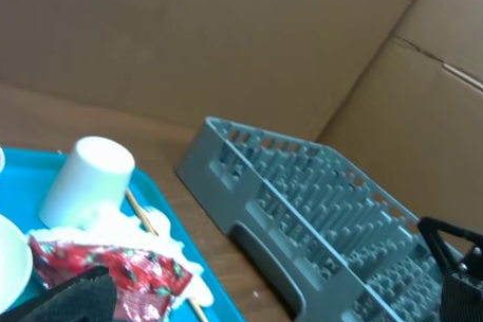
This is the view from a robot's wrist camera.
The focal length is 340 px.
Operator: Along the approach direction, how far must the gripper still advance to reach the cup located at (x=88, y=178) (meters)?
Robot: 0.207 m in the pointing direction.
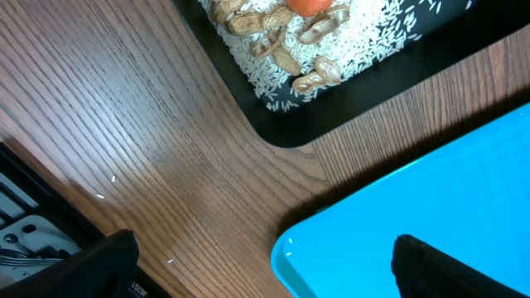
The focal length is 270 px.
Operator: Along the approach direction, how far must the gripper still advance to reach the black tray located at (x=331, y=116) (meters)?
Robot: 0.099 m in the pointing direction.
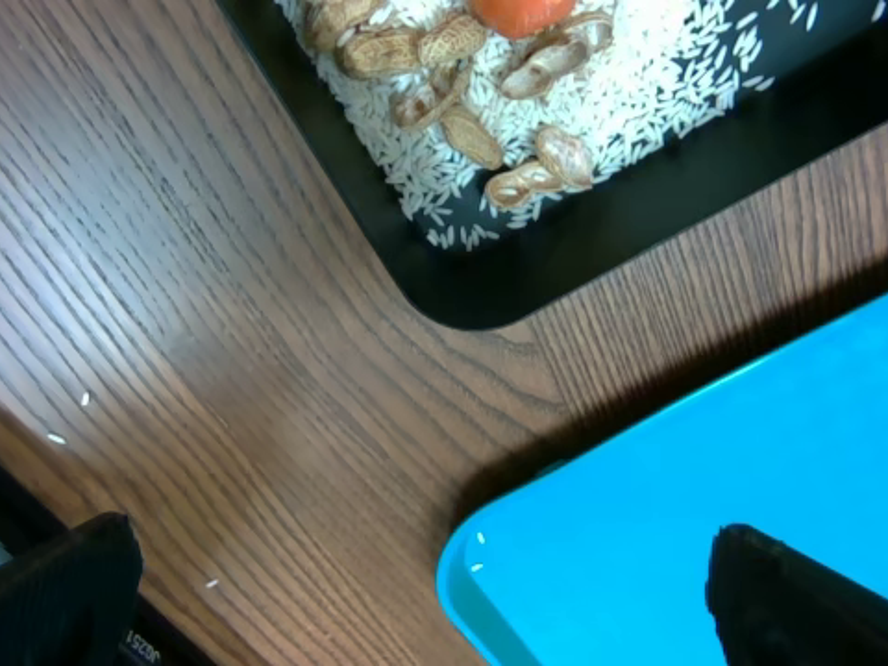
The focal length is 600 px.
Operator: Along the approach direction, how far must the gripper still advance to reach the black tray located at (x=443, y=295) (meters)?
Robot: 0.101 m in the pointing direction.
